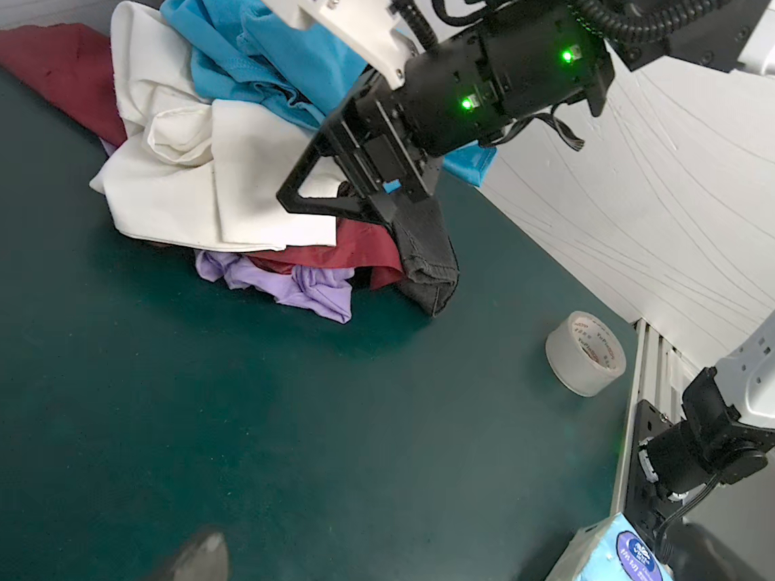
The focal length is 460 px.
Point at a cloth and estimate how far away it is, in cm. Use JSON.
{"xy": [313, 288], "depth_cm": 41.0}
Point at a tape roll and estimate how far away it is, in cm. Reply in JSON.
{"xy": [585, 367], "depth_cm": 57.6}
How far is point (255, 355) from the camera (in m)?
0.366
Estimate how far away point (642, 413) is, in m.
0.643
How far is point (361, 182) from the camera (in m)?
0.270
